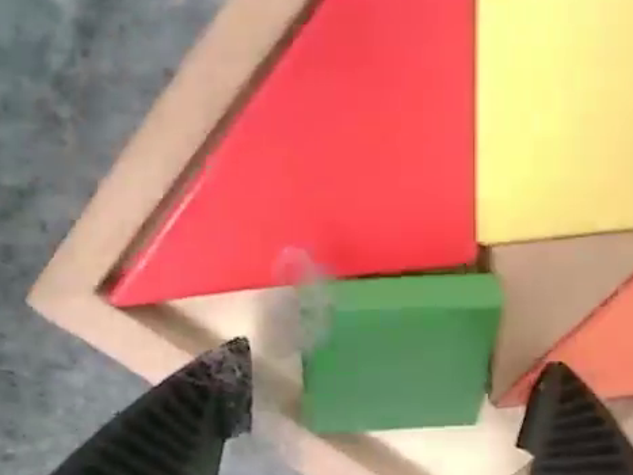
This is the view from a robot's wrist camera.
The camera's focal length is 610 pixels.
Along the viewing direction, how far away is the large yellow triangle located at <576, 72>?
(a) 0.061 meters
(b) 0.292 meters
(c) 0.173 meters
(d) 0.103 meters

(d) 0.103 meters

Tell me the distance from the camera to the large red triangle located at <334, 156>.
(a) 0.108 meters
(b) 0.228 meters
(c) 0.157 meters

(a) 0.108 meters

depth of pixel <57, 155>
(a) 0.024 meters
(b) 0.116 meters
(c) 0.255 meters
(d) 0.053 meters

(b) 0.116 meters

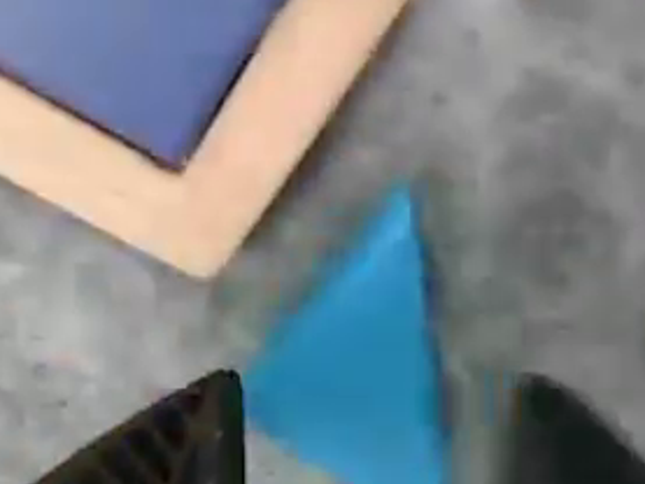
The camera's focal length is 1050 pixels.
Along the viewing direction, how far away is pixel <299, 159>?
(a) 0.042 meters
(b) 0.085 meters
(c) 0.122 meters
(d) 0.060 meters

(c) 0.122 meters

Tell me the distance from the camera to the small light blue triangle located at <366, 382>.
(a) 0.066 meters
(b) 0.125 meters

(b) 0.125 meters

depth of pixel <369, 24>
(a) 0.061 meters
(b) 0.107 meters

(b) 0.107 meters

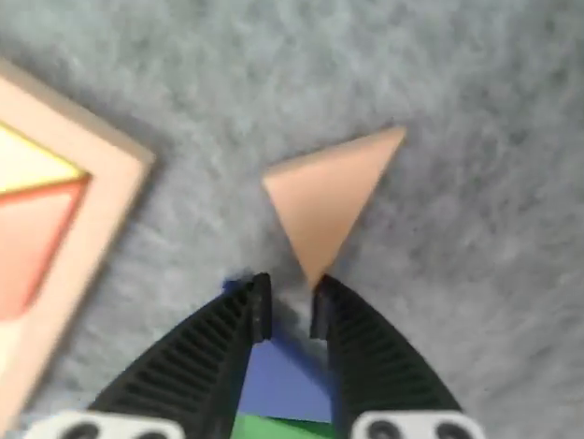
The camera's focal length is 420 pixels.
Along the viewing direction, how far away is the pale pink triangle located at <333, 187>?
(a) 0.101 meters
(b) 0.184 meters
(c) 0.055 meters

(a) 0.101 meters

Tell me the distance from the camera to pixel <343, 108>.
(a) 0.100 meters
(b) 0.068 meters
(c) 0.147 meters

(a) 0.100 meters

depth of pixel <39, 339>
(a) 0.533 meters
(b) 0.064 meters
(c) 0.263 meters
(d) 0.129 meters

(d) 0.129 meters

